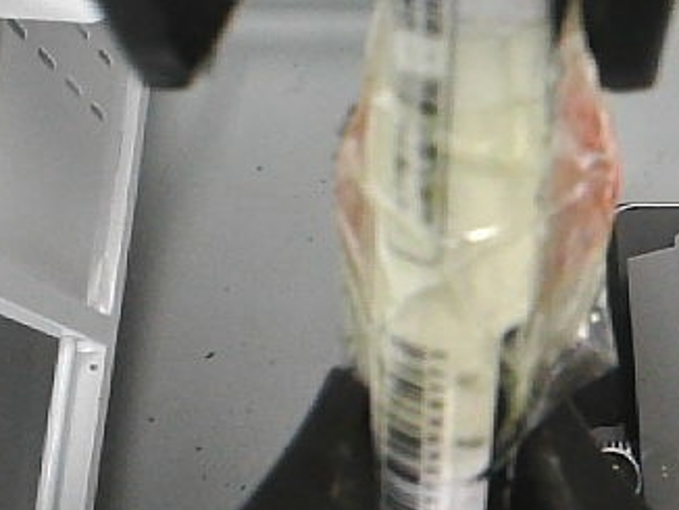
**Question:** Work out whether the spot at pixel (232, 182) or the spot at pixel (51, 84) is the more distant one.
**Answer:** the spot at pixel (232, 182)

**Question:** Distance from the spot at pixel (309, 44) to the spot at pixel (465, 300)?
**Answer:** 43.1in

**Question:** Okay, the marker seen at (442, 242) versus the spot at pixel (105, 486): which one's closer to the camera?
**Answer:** the marker seen at (442, 242)

